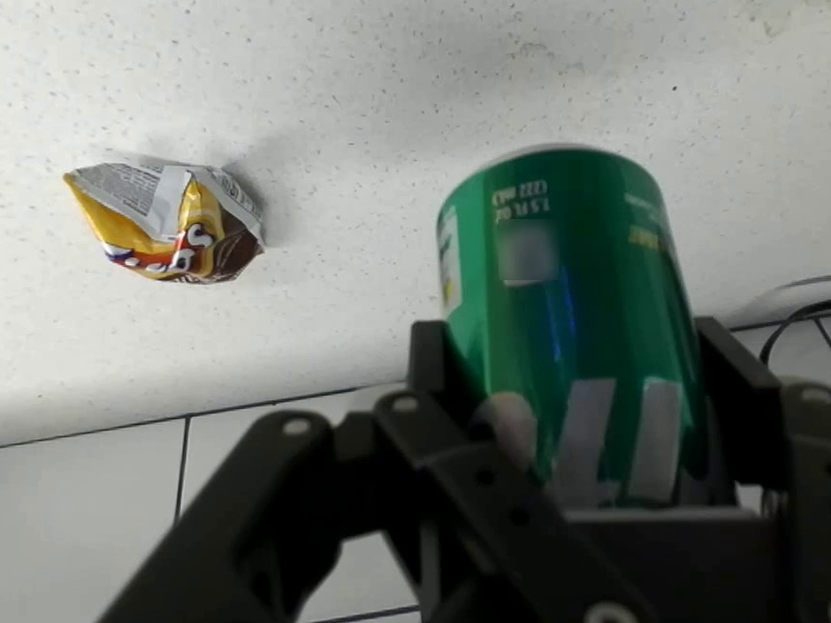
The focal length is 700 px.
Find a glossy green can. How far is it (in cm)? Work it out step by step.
Position in the image: (574, 243)
Opposite edges: (461, 361), (688, 306)
Span in pixels = √((688 - 461)² + (361 - 306)²) = 234 px
Real span ≈ 4.8 cm
Distance = focal length × real span / span in pixels = 700 × 4.8 / 234 = 14.4 cm
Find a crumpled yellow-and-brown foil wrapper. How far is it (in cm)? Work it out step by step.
Position in the image: (175, 224)
Opposite edges: (83, 212), (264, 230)
Span in pixels = √((264 - 83)² + (230 - 212)²) = 182 px
Real span ≈ 10.6 cm
Distance = focal length × real span / span in pixels = 700 × 10.6 / 182 = 40.8 cm
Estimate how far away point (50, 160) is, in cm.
42.3
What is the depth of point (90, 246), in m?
0.48
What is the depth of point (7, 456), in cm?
65.2
